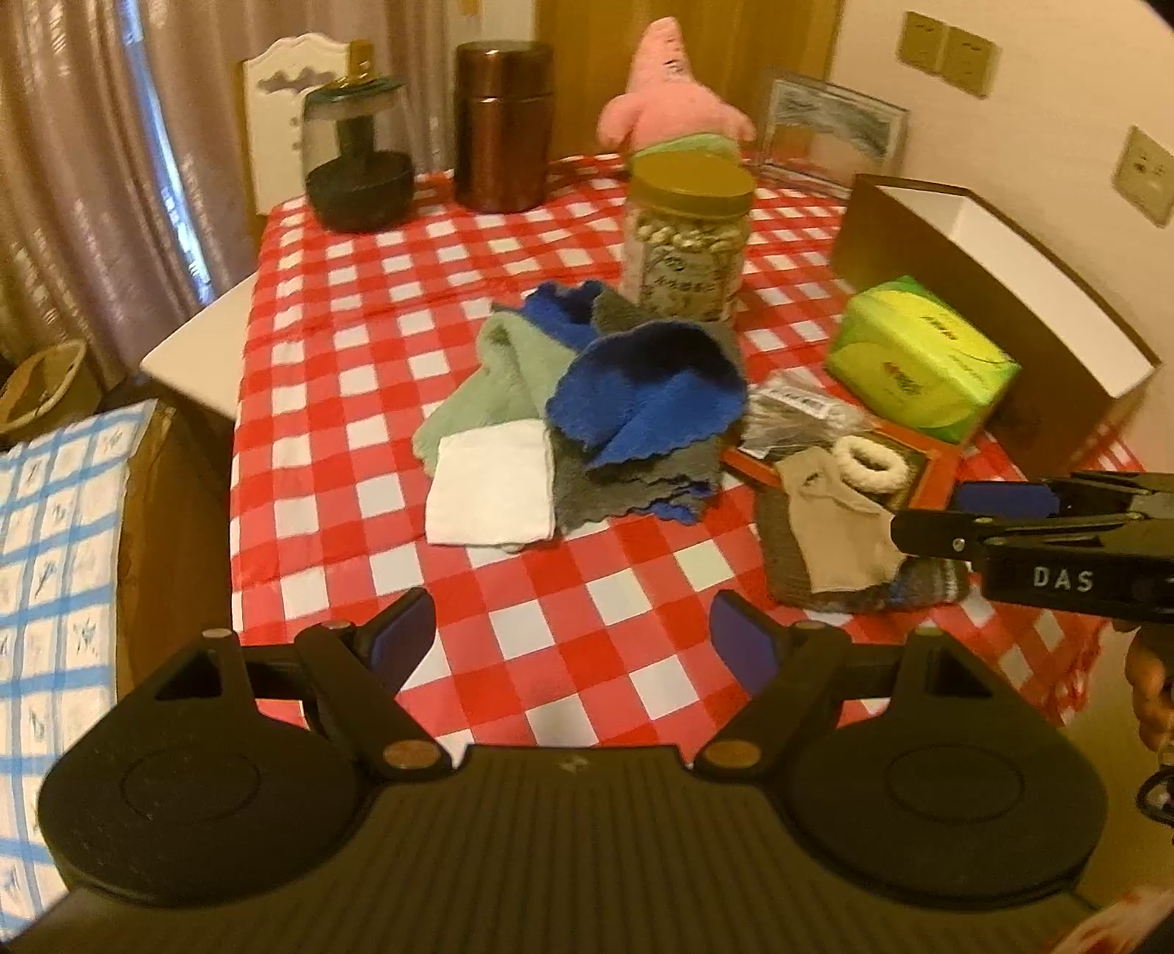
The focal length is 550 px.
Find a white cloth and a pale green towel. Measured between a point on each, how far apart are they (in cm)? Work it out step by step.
White cloth: at (491, 494), depth ≈ 30.7 cm
Pale green towel: at (523, 362), depth ≈ 32.1 cm
Offset in the image plane ≈ 7.9 cm
Depth offset = 32.1 - 30.7 = 1.4 cm
Straight-line distance = √(offset in the image plane² + depth offset²) = √(7.9² + 1.4²) = 8.0 cm
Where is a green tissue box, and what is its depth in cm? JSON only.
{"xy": [923, 369], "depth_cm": 32.6}
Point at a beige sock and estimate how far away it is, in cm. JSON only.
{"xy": [841, 531], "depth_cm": 27.2}
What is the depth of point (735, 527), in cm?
32.1
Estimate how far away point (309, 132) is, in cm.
43.6
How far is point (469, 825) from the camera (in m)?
0.05
